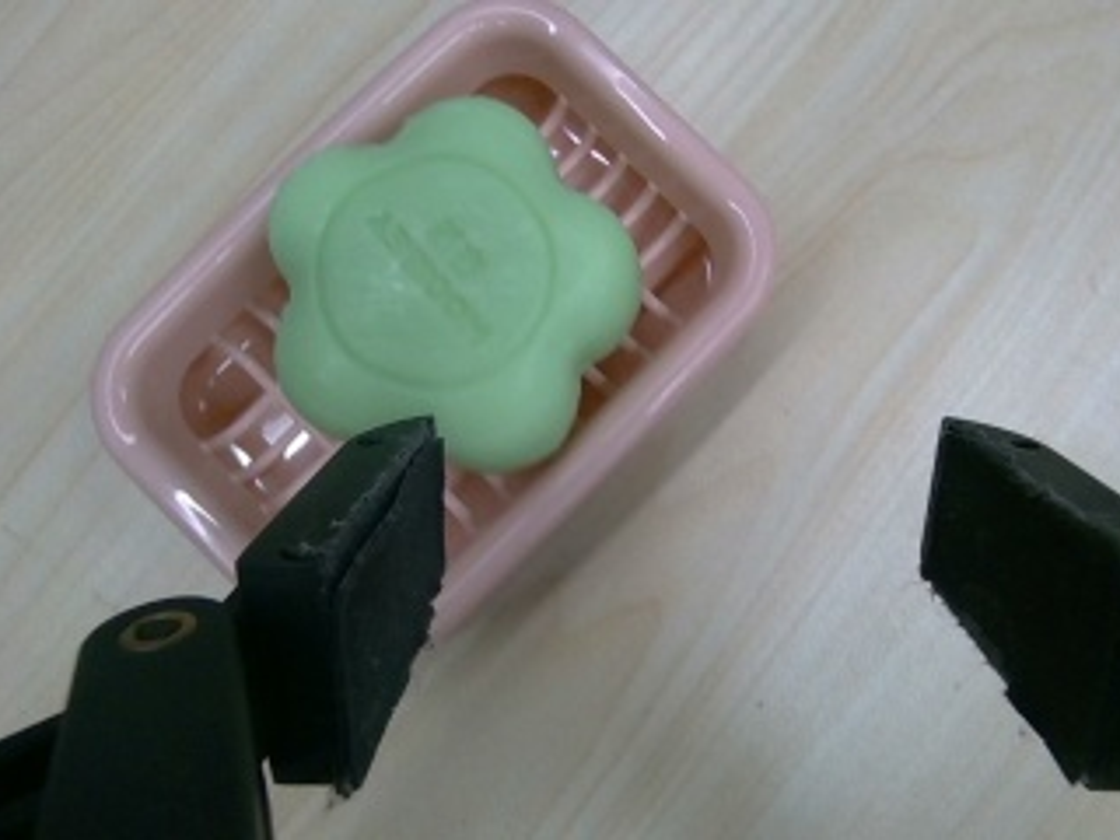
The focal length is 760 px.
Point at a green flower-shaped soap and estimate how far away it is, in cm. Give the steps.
Pixel: (463, 267)
Edge pixels: (455, 99), (455, 456)
Size in pixels = 456 − 99 = 357 px
Real size ≈ 6.1 cm
Depth = focal length × real size / size in pixels = 760 × 6.1 / 357 = 13.0 cm
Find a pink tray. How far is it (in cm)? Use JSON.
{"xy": [204, 432], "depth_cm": 15.4}
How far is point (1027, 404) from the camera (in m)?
0.177
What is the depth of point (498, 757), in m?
0.169
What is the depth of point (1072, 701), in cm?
7.4
